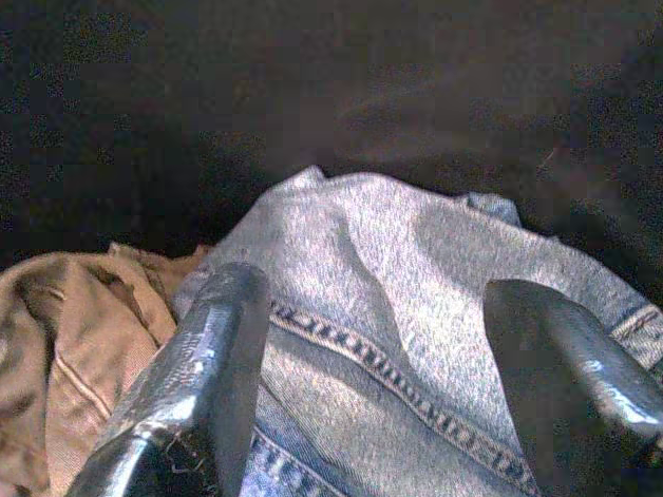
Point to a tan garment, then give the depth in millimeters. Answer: <59, 332>, 164mm
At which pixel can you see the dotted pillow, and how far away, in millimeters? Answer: dotted pillow not visible
